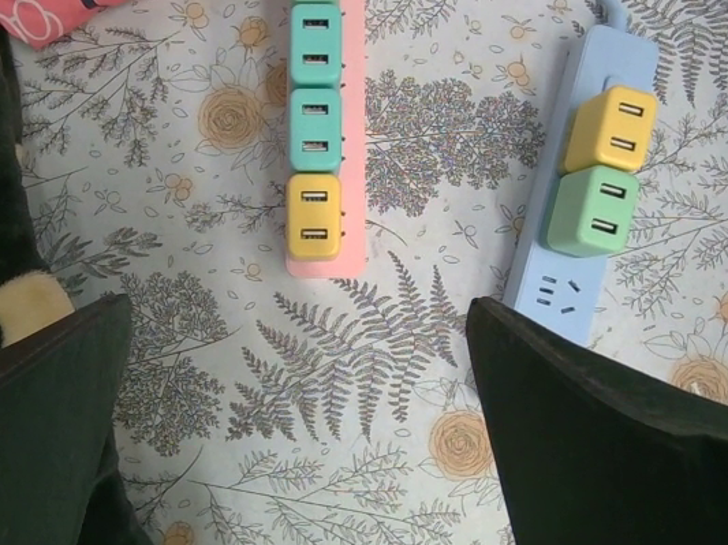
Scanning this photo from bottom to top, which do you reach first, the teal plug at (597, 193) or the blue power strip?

the teal plug

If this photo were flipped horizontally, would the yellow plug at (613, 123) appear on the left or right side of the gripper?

left

